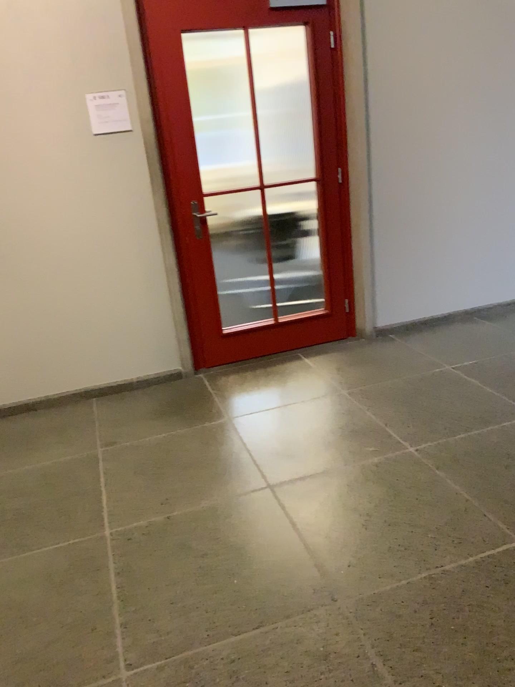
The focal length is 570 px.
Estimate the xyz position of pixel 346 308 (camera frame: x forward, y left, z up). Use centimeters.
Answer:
(395, -62, 19)

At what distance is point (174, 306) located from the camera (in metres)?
3.51

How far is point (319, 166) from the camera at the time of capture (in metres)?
3.61

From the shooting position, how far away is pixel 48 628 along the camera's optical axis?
1795mm

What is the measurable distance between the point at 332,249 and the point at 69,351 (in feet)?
5.92

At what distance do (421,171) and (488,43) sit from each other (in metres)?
0.89

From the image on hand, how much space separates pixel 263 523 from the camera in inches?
85.9

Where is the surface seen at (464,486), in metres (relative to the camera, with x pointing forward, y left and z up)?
(2.27, -0.83, -0.60)

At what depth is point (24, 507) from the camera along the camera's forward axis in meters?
2.43

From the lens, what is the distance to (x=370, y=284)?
3906 mm

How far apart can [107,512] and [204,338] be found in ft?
5.07

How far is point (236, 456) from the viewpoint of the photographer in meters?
2.68

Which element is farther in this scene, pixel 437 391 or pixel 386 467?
pixel 437 391

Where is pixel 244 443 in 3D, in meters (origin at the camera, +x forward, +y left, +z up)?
(2.80, 0.06, -0.52)

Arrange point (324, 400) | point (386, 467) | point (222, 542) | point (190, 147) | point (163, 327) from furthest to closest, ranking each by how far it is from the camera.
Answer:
point (163, 327)
point (190, 147)
point (324, 400)
point (386, 467)
point (222, 542)

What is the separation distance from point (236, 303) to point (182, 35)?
1.58 meters

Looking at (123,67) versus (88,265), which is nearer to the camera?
(123,67)

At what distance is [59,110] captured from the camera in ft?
9.96

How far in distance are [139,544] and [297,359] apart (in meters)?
1.86

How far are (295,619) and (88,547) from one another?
0.86 meters

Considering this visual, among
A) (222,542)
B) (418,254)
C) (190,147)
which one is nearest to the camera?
(222,542)

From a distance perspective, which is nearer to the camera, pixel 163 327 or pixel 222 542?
pixel 222 542

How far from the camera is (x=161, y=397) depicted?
11.2 feet
